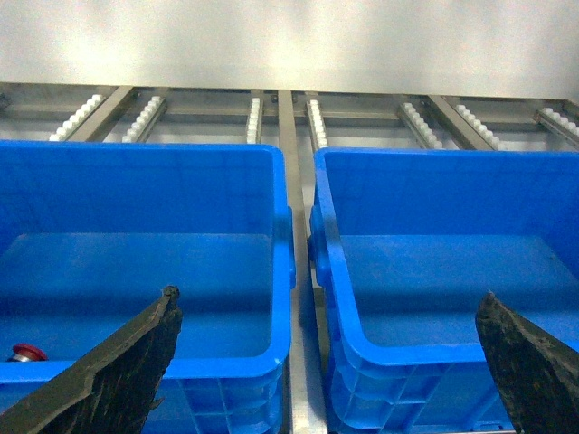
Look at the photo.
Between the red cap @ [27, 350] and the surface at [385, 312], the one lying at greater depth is the surface at [385, 312].
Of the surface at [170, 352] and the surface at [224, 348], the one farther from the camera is the surface at [224, 348].
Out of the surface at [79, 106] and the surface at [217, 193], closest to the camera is the surface at [217, 193].
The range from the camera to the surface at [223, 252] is 55 centimetres.
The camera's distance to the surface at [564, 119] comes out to 106 centimetres.
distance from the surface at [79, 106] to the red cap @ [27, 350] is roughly 89 centimetres
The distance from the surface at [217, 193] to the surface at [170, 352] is 45 centimetres.
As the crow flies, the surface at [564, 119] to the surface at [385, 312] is 97 centimetres.
